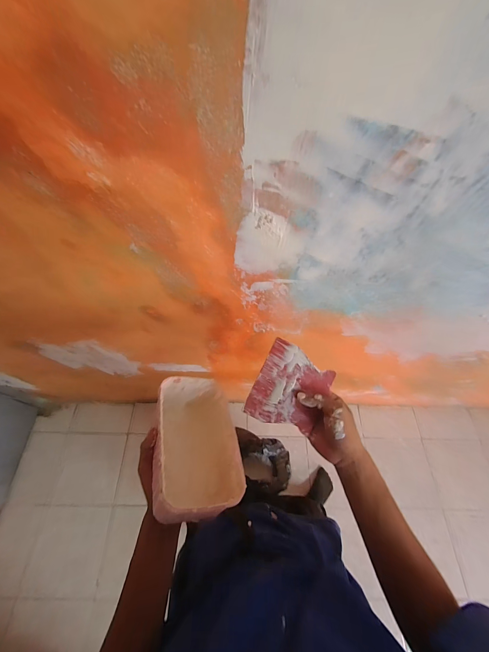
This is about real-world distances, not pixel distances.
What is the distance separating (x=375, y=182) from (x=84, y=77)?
0.334 metres

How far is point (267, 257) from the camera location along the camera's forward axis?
1.505 feet

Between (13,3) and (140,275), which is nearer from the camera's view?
(13,3)

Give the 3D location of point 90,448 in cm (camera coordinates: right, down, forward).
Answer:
(-76.6, 61.1, 131.9)

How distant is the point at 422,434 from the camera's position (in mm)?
1373

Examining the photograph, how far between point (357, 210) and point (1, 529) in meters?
1.761

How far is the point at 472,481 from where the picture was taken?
127.4 cm

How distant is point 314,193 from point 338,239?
9.5 cm

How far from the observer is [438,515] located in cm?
122.4

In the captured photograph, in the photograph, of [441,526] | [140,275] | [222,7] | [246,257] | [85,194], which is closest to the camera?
[222,7]

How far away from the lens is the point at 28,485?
1216mm

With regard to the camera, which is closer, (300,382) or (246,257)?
(300,382)

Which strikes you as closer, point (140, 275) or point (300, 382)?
point (300, 382)

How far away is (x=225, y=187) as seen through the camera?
344mm

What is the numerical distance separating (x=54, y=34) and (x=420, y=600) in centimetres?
67.8

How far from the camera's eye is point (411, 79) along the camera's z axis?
0.251 meters

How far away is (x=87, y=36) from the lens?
22.6 cm

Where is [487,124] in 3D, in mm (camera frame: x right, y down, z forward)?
(255, -212, 278)

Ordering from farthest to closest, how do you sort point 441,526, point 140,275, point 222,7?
point 441,526 > point 140,275 > point 222,7

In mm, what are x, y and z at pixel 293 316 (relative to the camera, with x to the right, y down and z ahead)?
(115, -23, 622)

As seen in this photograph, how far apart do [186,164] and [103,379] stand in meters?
1.283

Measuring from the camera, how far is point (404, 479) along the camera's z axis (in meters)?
1.306

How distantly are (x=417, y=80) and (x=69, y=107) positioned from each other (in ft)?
1.134
